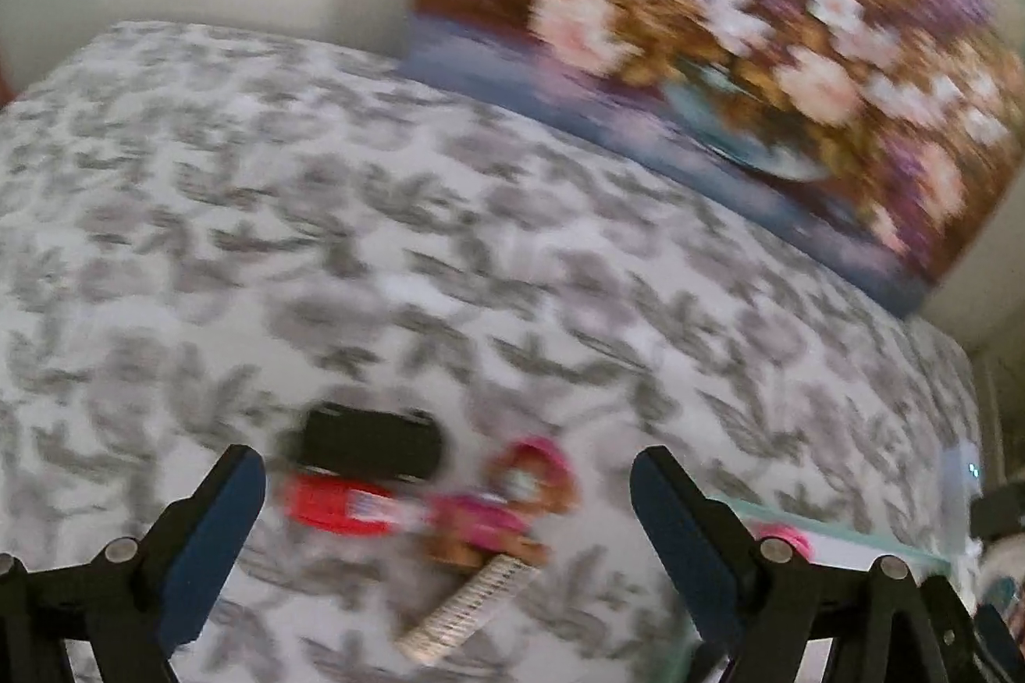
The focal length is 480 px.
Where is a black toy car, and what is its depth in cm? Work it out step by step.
Pixel: (368, 442)
Edges: (294, 436), (444, 454)
Apparent size = √((444 - 294)² + (454 - 436)²) = 151 px
Actual size ≈ 7.3 cm
Depth = focal length × actual size / apparent size = 480 × 7.3 / 151 = 23.2 cm
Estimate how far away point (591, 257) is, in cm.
32.4
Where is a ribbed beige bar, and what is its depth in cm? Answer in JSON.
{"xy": [471, 611], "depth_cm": 19.0}
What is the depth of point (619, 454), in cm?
25.4
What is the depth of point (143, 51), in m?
0.441
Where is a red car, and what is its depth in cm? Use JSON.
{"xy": [341, 504], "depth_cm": 21.2}
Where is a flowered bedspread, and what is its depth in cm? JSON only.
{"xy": [149, 267], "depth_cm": 28.6}
